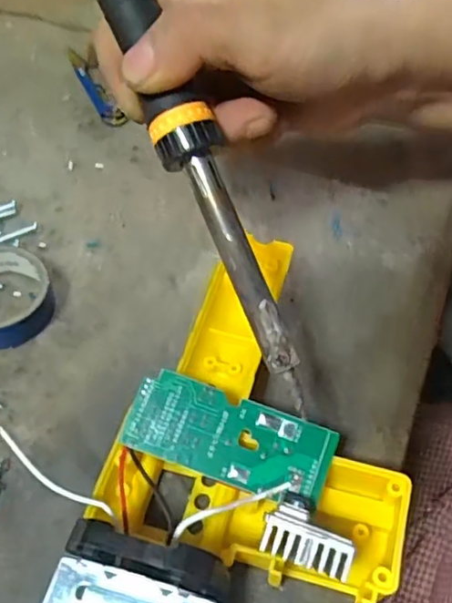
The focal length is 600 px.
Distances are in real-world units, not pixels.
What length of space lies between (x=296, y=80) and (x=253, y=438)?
0.137 metres

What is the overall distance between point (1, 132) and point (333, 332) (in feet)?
0.837

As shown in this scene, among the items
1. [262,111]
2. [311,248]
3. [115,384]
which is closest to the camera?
[262,111]

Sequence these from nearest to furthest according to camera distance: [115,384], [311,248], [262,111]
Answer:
[262,111] → [115,384] → [311,248]

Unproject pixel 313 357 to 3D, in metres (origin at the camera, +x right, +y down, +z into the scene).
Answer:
(0.045, 0.028, 0.295)

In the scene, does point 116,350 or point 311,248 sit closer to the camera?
point 116,350

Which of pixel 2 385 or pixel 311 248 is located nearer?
pixel 2 385

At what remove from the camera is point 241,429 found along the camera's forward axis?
23.8cm

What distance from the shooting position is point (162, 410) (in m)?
0.240

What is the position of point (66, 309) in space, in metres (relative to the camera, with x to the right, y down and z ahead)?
(-0.081, 0.004, 0.316)

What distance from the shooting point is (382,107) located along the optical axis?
0.248 m

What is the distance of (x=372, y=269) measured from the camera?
322 mm

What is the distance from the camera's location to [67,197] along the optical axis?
1.193ft

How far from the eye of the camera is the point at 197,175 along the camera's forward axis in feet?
0.723

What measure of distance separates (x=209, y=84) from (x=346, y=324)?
14.2cm

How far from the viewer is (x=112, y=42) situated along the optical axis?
0.222m

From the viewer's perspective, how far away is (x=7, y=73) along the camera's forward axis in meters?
0.439

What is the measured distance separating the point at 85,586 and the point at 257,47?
0.192 metres

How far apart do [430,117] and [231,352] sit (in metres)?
0.141

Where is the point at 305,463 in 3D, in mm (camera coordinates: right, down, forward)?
(32, 63, 233)

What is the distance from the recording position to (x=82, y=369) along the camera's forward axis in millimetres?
295

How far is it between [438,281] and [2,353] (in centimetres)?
22.9
